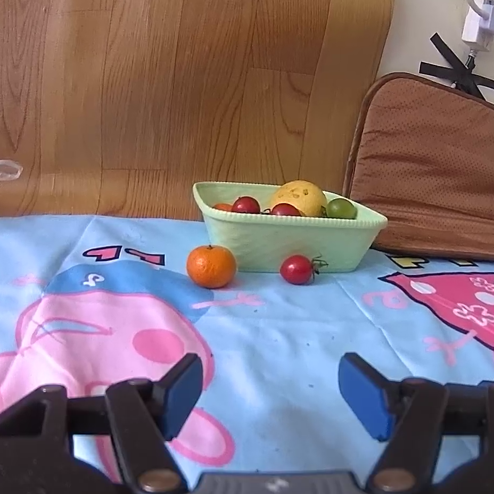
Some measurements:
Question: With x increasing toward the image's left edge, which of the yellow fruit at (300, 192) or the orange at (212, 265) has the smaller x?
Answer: the yellow fruit

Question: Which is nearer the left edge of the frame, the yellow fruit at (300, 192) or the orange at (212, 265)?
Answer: the orange

